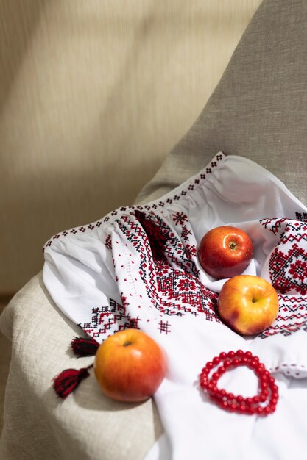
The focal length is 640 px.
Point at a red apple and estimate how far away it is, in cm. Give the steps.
Location: (129, 366)
Endpoints: (123, 400), (137, 329)
Size in pixels = √((137 - 123)² + (400 - 329)²) = 72 px
Physical size ≈ 7.6 cm
Distance = focal length × physical size / size in pixels = 640 × 7.6 / 72 = 67.6 cm
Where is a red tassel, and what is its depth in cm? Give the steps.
Location: (69, 381)
Endpoints: (55, 391), (93, 364)
Size in pixels = √((93 - 55)² + (391 - 364)²) = 47 px
Physical size ≈ 5.0 cm
Distance = focal length × physical size / size in pixels = 640 × 5.0 / 47 = 68.1 cm
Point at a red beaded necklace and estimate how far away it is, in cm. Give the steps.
Location: (239, 400)
Endpoints: (205, 365), (276, 403)
Size in pixels = √((276 - 205)² + (403 - 365)²) = 81 px
Physical size ≈ 8.4 cm
Distance = focal length × physical size / size in pixels = 640 × 8.4 / 81 = 66.4 cm
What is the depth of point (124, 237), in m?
0.854
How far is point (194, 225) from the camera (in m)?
0.937
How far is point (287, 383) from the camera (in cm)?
68.7
